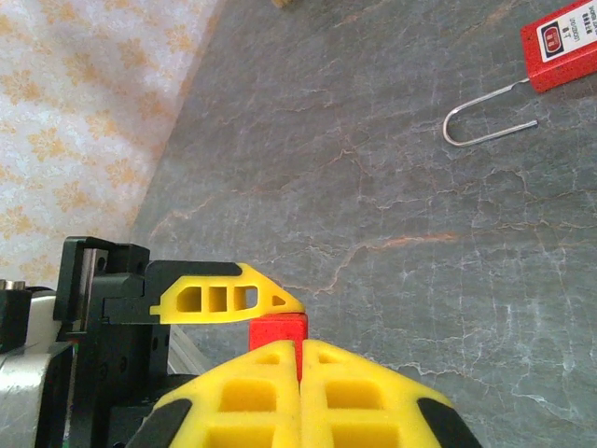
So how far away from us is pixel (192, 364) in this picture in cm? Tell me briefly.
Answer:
About 38.8 centimetres from the camera.
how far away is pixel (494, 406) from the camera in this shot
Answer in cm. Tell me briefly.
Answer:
Roughly 19.0 centimetres.
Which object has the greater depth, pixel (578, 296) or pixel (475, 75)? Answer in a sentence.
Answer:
That would be pixel (475, 75).
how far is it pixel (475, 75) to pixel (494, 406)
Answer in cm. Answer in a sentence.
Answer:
The distance is about 21.4 centimetres.
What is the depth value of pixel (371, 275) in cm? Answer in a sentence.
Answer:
Pixel (371, 275) sits about 26.9 centimetres away.
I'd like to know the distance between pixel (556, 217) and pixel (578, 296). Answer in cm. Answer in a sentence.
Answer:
The distance is about 4.3 centimetres.
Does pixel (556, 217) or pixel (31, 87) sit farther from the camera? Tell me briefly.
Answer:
Pixel (31, 87), by depth.
